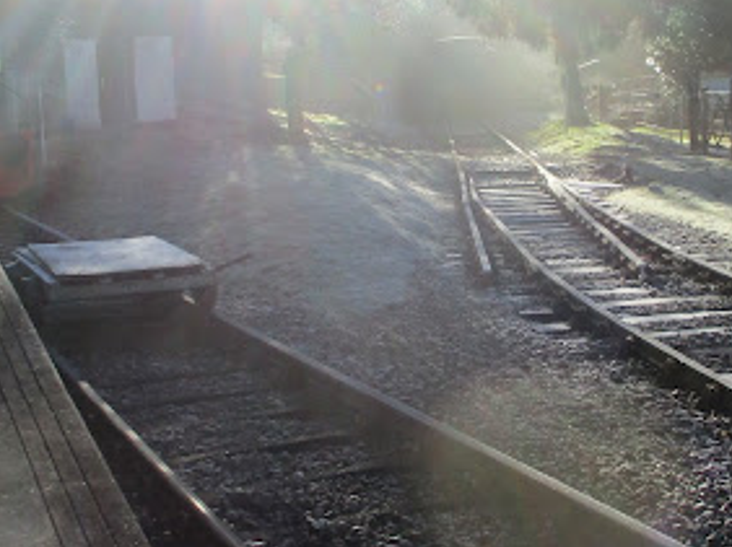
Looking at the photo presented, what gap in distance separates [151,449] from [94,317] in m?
3.33

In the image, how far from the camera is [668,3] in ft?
121

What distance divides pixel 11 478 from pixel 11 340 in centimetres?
238

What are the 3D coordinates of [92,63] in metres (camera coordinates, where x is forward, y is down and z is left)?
(29.64, -5.09, 6.60)

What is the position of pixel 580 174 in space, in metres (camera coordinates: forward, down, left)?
(22.02, -1.79, -3.88)

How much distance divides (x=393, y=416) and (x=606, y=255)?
6671mm

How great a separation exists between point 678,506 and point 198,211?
12896 mm

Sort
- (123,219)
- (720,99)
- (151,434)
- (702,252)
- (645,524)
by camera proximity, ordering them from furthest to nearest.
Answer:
1. (720,99)
2. (123,219)
3. (702,252)
4. (151,434)
5. (645,524)

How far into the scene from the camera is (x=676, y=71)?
29846mm

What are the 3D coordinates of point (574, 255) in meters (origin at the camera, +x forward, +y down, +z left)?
(12.98, -0.20, -2.22)

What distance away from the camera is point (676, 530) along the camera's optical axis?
17.3 ft

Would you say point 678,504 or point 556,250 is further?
point 556,250

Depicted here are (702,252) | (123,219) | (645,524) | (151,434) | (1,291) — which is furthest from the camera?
(123,219)

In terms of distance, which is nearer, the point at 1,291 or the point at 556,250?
the point at 1,291

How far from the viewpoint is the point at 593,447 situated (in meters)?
6.56

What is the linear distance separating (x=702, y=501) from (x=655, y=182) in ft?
48.2

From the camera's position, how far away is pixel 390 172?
23.0m

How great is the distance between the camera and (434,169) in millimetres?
23468

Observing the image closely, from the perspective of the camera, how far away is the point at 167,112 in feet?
101

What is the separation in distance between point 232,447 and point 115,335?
3153 mm

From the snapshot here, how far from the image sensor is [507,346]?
908 cm

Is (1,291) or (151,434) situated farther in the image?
(1,291)

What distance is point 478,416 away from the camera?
285 inches
